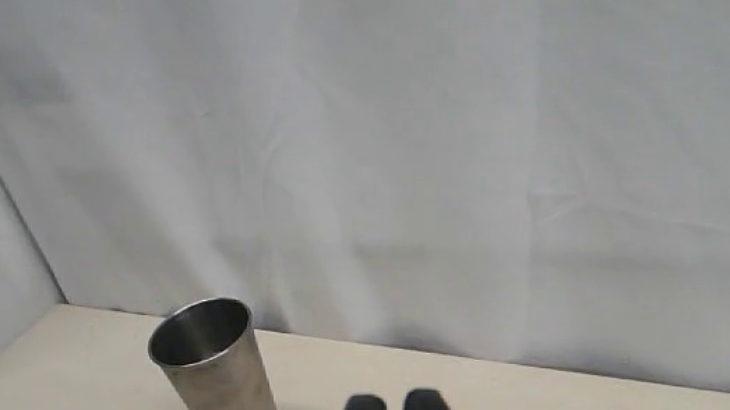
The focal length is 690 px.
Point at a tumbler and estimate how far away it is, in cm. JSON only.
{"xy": [214, 381], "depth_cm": 57.3}
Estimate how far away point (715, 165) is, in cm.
51.5
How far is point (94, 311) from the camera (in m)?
0.94
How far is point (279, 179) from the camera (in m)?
0.68
